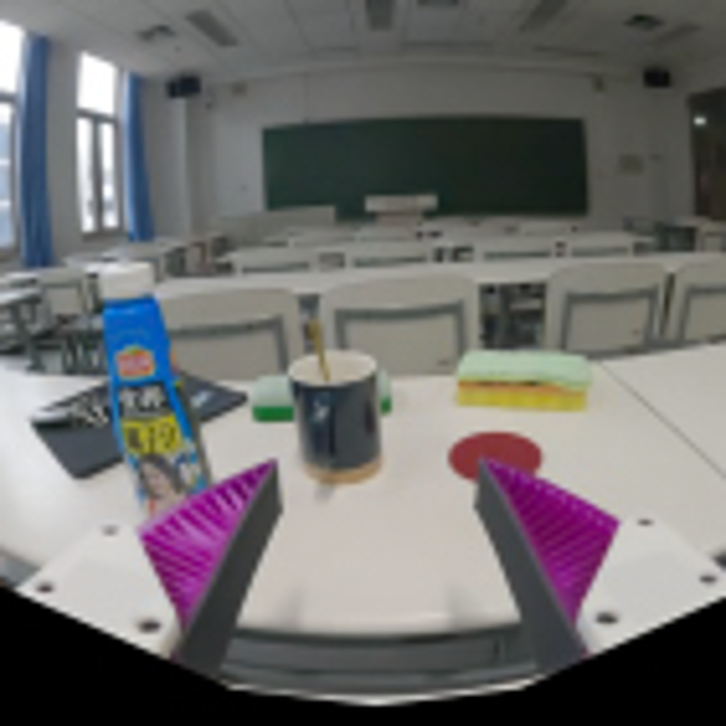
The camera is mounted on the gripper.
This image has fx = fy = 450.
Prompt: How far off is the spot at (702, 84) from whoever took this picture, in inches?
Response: I'd estimate 157 in.

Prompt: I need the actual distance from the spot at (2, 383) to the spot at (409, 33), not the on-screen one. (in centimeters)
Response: It comes to 549 cm.

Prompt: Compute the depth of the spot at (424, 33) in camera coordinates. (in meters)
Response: 4.28 m or so.

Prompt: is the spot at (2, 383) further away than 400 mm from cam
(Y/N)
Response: Y.

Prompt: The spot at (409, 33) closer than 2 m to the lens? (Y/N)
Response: N.

